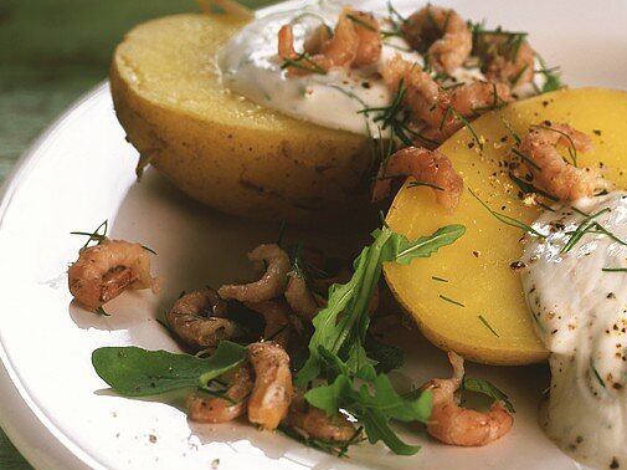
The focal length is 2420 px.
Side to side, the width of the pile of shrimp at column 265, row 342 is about 11.1 centimetres.
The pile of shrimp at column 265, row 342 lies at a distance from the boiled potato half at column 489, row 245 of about 6.0 centimetres.
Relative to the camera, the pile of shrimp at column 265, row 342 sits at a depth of 58.0 centimetres.
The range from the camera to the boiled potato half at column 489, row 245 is 59.5 centimetres.
